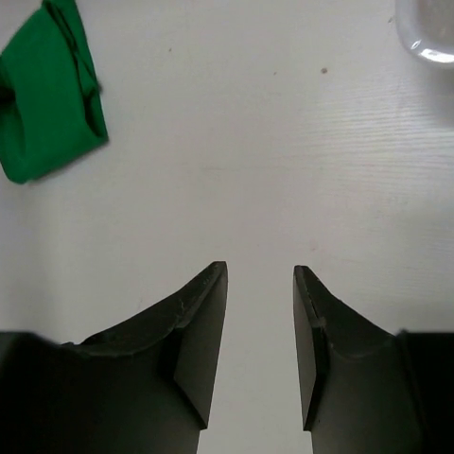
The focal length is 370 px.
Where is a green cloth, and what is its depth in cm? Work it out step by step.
Position in the image: (52, 125)
Opposite edges: (24, 24), (60, 167)
Apparent size = sqrt((60 - 24)^2 + (167 - 24)^2) = 147 px
Physical size ≈ 22.6 cm
Distance from the camera = focal length * physical size / apparent size = 370 * 22.6 / 147 = 56.9 cm
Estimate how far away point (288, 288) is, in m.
0.41
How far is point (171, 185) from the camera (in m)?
0.48
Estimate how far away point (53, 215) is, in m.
0.60
